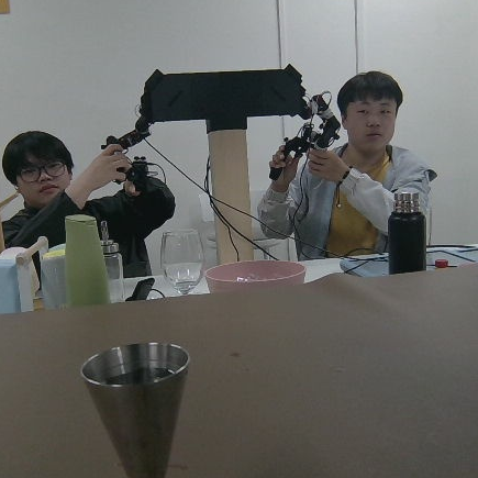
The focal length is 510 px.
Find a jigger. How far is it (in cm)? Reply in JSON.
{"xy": [112, 374], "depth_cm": 23.4}
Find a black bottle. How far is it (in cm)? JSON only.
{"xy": [406, 222], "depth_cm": 98.1}
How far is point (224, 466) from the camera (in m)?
0.342
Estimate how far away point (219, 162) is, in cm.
137.9
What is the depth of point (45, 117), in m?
2.502
